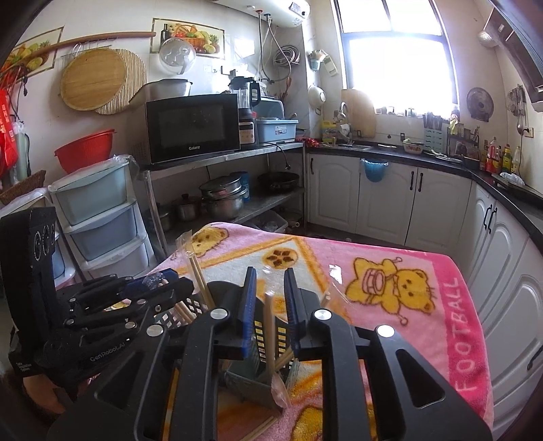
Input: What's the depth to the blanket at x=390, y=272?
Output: 42.1 cm
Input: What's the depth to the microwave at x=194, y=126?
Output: 72.6 cm
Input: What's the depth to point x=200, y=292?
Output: 22.1 cm
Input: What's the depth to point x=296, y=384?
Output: 22.5 cm
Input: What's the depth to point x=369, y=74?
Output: 143.3 cm
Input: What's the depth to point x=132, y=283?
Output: 14.8 cm
